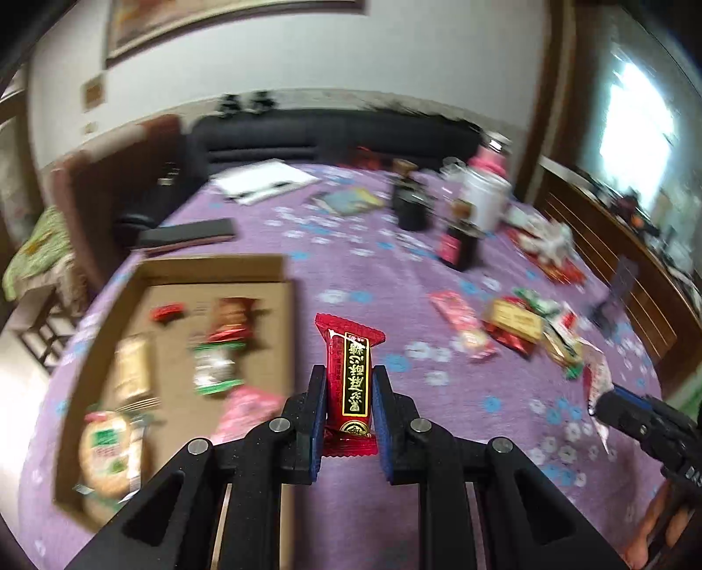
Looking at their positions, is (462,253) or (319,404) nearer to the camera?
(319,404)

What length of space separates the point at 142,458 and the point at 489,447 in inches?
8.95

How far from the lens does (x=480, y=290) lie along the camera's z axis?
0.336 meters

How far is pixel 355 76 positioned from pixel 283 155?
67.6 centimetres

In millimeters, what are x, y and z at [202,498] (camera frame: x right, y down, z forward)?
(-38, 51, 48)

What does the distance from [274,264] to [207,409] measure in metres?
0.174

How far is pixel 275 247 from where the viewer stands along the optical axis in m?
0.370

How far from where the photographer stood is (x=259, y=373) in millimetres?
226

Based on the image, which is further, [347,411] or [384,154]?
[384,154]

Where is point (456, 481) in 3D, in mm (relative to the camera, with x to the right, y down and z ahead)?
(28, 46, 53)

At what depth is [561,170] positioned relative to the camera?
869 mm

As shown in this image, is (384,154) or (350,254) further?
(384,154)

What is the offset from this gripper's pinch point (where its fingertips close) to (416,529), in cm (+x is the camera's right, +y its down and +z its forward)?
(5.1, 13.2, 1.0)

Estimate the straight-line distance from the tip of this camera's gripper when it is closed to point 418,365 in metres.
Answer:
0.141

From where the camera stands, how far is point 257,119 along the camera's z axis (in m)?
1.167

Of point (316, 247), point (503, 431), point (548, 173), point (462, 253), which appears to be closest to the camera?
point (503, 431)

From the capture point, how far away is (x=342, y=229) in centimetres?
42.0

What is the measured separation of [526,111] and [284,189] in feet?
6.214

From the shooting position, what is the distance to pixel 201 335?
246 millimetres

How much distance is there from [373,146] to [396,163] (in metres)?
1.008

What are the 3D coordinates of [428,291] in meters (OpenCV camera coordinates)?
(0.101, -0.013, 0.324)

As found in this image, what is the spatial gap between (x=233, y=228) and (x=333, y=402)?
1.201 feet

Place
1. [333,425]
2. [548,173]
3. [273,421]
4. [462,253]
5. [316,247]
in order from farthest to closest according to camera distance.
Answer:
[548,173]
[316,247]
[462,253]
[333,425]
[273,421]

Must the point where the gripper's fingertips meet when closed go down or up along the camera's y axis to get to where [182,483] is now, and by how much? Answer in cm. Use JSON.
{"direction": "down", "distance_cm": 1.7}

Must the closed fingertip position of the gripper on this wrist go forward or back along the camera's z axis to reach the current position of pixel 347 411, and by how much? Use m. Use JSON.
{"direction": "back", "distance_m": 0.026}

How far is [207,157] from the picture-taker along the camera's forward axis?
4.017ft

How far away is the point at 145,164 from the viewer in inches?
39.94
